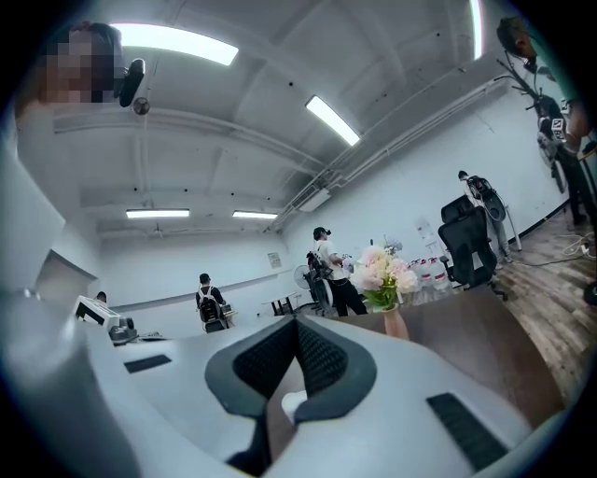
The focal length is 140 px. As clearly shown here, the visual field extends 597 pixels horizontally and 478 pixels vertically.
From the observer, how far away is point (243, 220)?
13.201ft

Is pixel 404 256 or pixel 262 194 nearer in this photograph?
pixel 404 256

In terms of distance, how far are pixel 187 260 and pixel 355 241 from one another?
164.57 inches

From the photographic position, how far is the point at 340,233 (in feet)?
11.796

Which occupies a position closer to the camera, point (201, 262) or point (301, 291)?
point (201, 262)

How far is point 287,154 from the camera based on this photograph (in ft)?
8.619

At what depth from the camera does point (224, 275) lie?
3.433 m

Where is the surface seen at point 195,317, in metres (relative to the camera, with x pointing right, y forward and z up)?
(-2.380, 2.609, -1.706)

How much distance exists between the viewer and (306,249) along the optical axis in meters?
4.473

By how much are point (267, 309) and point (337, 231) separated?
2963 mm

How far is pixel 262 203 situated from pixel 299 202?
40.64 inches

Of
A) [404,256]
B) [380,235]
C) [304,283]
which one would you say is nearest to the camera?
[404,256]

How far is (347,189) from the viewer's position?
3.342 metres

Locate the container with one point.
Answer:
(294, 403)

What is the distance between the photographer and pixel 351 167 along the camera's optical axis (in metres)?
3.030

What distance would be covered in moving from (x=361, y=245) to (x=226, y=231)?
12.162 ft

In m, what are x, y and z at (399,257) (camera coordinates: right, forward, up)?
(2.088, 2.549, -0.274)

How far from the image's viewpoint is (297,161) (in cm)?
285.0
